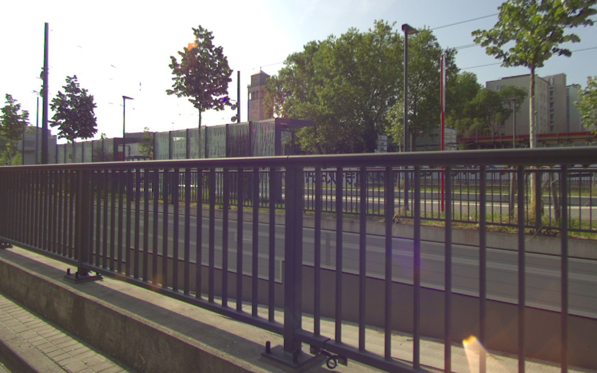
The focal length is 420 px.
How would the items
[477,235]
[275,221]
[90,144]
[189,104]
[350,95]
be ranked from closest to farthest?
[477,235], [275,221], [189,104], [90,144], [350,95]

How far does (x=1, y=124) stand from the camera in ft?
86.0

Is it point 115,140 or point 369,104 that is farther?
point 369,104

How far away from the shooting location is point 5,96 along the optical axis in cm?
2636

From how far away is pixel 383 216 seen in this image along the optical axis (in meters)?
9.94

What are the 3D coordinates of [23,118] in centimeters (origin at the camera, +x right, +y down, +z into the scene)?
(-1824, -436, 2701)

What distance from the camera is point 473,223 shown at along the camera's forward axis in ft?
23.6

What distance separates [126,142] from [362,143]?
45.5 metres

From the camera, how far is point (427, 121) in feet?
184

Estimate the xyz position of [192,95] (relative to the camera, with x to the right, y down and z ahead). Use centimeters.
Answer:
(-357, -296, 1387)

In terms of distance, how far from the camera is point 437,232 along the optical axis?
24.4ft

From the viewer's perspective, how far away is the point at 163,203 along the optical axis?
13.4m

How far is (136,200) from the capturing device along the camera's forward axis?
1356cm

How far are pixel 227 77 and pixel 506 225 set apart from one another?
9.72 meters

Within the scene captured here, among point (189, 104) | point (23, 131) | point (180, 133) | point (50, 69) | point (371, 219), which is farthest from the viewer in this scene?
point (23, 131)

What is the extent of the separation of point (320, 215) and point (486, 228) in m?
4.45

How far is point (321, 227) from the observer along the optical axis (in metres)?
9.01

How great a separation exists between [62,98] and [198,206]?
12111 mm

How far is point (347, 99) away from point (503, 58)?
35862 millimetres

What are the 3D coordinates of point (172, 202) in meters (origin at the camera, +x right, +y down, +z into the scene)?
(-3.90, 0.48, 12.86)

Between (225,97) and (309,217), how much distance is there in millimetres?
6148

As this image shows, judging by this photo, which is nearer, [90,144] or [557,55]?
[557,55]
